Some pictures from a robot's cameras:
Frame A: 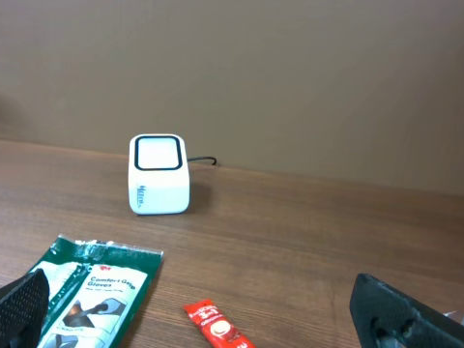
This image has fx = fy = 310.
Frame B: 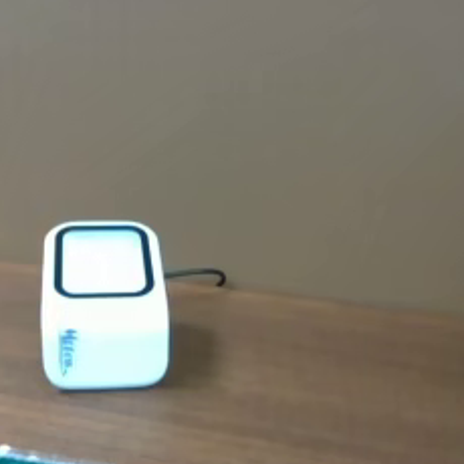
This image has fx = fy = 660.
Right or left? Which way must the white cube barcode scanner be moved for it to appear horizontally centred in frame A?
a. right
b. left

a. right

